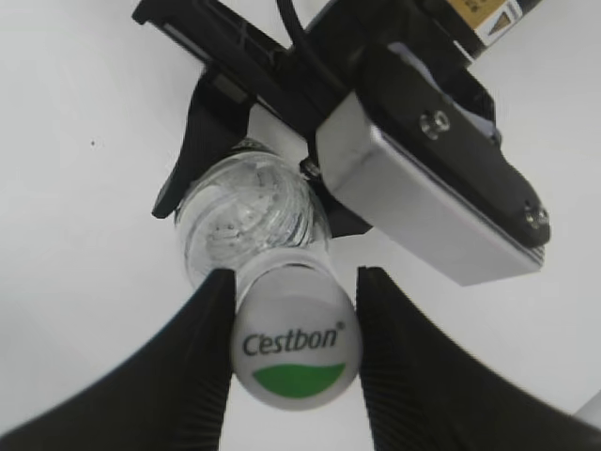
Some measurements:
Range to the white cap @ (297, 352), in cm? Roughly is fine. about 10 centimeters
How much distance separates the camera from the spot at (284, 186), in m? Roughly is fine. about 0.17 meters
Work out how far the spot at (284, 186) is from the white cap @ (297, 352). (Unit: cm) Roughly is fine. about 7 centimeters
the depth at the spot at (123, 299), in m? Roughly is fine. about 0.28 meters
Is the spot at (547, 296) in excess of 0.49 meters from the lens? nope
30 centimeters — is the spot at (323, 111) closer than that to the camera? yep
